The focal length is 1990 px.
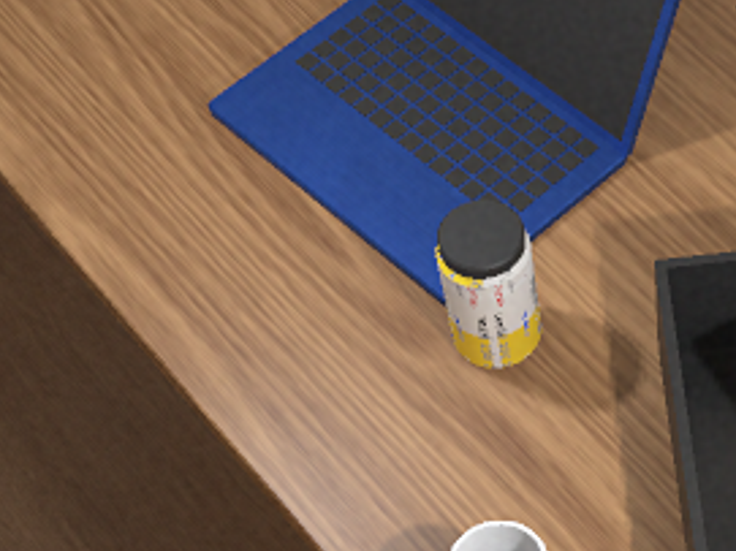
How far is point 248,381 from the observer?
1590 mm

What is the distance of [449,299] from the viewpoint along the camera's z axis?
4.951 ft

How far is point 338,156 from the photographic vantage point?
5.563ft

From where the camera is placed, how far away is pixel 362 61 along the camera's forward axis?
1.753 meters

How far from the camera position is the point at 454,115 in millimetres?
1703

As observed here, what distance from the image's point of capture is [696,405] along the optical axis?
1.512 metres

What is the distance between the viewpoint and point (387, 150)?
1692 mm
